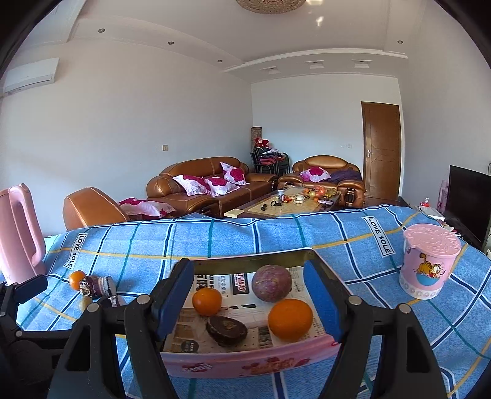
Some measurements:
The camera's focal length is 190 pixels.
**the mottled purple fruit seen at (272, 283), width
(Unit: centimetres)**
About 4.8 centimetres

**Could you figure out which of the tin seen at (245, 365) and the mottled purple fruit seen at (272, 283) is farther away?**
The mottled purple fruit

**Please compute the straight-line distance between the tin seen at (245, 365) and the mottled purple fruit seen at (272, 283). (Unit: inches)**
About 4.1 inches

